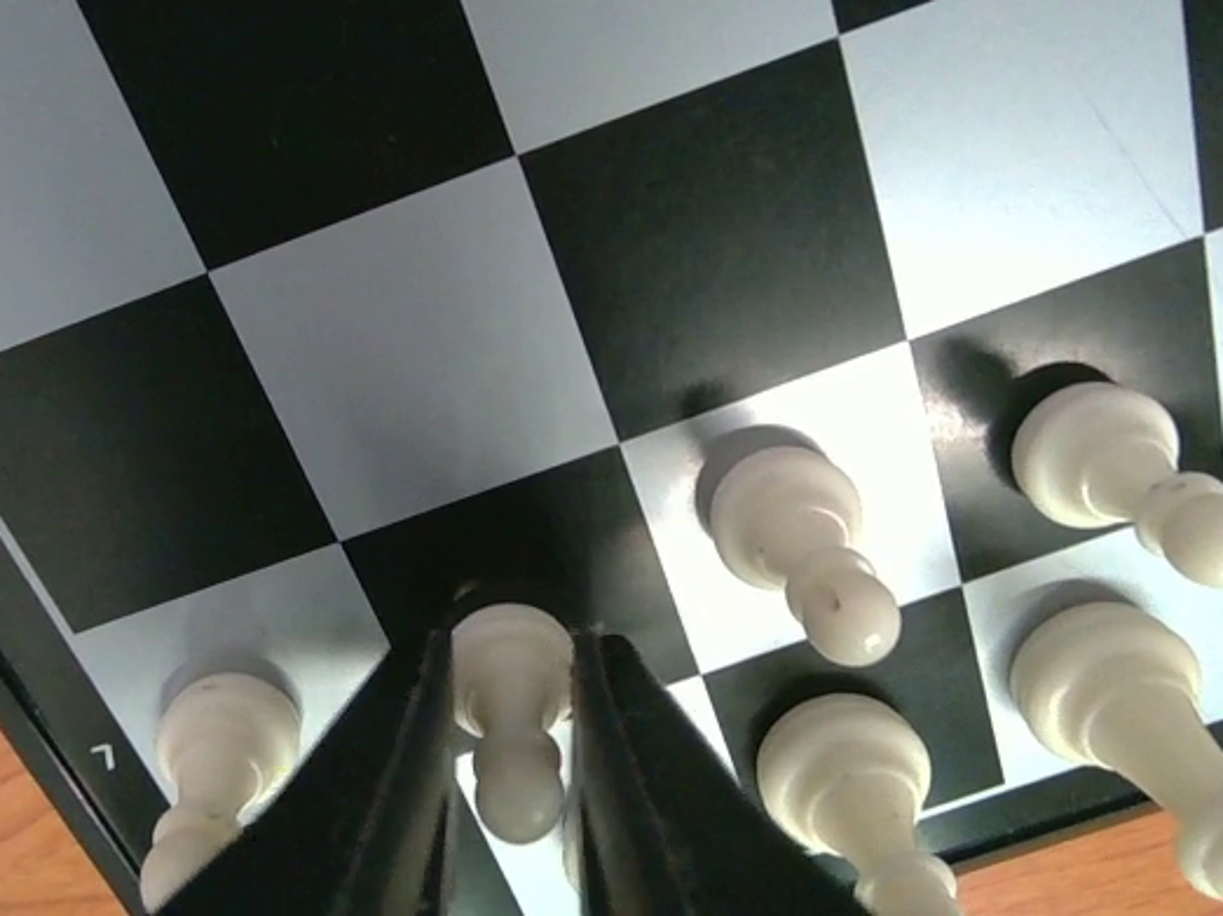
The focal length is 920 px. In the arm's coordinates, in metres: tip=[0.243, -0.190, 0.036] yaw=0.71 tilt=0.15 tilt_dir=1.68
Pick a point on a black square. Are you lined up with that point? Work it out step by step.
Black square: pixel (542, 542)
Where the gripper would land: (516, 688)
Gap right in the picture ≈ 0.003 m
Gap up in the picture ≈ 0.012 m
Picture right, in the arm's axes = (cos(yaw), sin(yaw)) = (cos(0.71), sin(0.71)) = (0.758, 0.652)
Picture up, in the arm's axes = (-sin(yaw), cos(yaw)) = (-0.652, 0.758)
Move = gap right × picture right + gap up × picture up = 0.003 × (0.758, 0.652) + 0.012 × (-0.652, 0.758) = (-0.006, 0.011) m
Goal = tip + move = (0.243, -0.190) + (-0.006, 0.011) = (0.237, -0.179) m
Distance to move = √((-0.006)² + 0.011²) = 0.013 m
Lined up (within 0.02 m)? 0.013 < 0.02, so yes
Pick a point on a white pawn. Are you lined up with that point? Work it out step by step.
White pawn: pixel (514, 694)
Where the gripper would land: (516, 688)
Gap right in the picture ≈ -0.001 m
Gap up in the picture ≈ 0.002 m
Picture right, in the arm's axes = (cos(yaw), sin(yaw)) = (cos(0.71), sin(0.71)) = (0.758, 0.652)
Picture up, in the arm's axes = (-sin(yaw), cos(yaw)) = (-0.652, 0.758)
Move = gap right × picture right + gap up × picture up = -0.001 × (0.758, 0.652) + 0.002 × (-0.652, 0.758) = (-0.002, 0.001) m
Goal = tip + move = (0.243, -0.190) + (-0.002, 0.001) = (0.241, -0.189) m
Distance to move = √((-0.002)² + 0.001²) = 0.002 m
Lined up (within 0.02 m)? 0.002 < 0.02, so yes
